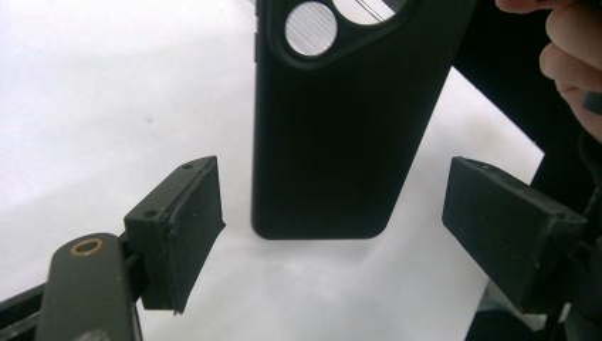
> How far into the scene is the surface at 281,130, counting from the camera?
12.8 centimeters
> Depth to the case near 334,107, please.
12.4 centimeters
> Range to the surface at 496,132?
38.7 centimeters
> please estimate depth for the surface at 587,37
13.5 centimeters
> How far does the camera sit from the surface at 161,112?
20.8 centimeters
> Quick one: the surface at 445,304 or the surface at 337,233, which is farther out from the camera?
the surface at 445,304
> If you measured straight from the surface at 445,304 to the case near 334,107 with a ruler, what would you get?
18.3 centimeters
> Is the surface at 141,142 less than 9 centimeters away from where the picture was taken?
no
